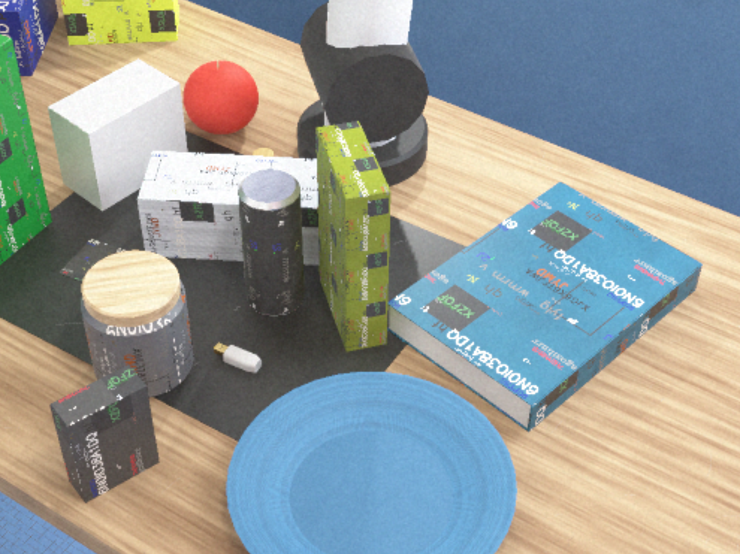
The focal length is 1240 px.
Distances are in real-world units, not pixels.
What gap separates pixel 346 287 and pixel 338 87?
9.00 inches

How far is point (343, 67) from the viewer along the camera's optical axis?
1.159m

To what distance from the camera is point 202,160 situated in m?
1.173

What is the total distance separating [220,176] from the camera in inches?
45.48

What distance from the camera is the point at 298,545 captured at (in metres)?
0.939

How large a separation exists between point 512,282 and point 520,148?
24.5 cm

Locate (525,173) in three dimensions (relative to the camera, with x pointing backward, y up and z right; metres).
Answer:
(-1.278, 0.106, 0.160)

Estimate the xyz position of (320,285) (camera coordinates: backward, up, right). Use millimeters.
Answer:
(-1154, -8, -46)

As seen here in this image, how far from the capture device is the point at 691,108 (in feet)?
5.107

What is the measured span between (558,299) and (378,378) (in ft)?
0.592

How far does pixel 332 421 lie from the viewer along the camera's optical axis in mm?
1026

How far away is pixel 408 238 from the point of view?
1.204 metres

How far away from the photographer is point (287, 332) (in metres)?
1.111

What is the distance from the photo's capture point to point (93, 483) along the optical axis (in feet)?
3.171

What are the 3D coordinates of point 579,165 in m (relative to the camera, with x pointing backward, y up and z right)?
(-1.290, 0.117, 0.218)
